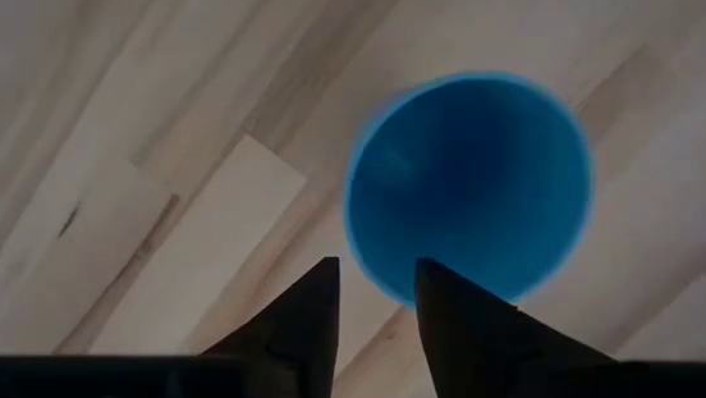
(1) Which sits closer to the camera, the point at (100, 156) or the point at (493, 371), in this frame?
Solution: point at (493, 371)
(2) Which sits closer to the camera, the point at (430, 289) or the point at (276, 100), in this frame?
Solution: point at (430, 289)
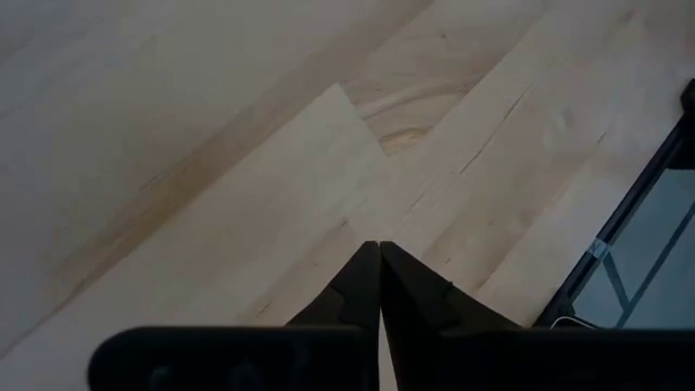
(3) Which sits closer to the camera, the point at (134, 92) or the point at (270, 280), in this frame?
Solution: point at (134, 92)
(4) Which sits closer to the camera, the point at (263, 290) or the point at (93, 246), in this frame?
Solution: point at (93, 246)
